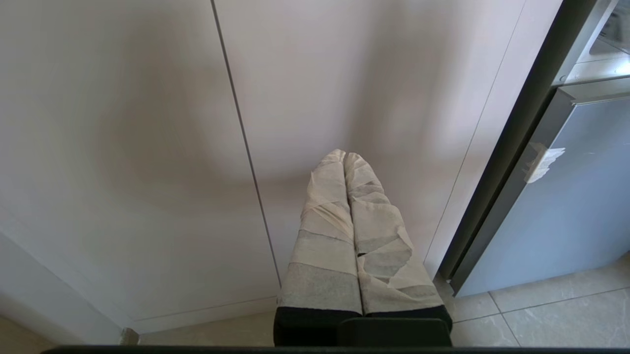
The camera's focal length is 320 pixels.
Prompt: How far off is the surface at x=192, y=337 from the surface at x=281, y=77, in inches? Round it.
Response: Roughly 37in

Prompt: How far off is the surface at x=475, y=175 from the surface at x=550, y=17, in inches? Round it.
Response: Roughly 14in

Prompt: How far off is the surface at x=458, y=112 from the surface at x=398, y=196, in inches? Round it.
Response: Roughly 9in

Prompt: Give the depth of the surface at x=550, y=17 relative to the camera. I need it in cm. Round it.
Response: Roughly 51cm

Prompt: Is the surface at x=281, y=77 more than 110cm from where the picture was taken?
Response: No

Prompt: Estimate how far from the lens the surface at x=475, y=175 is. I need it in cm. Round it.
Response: Roughly 77cm

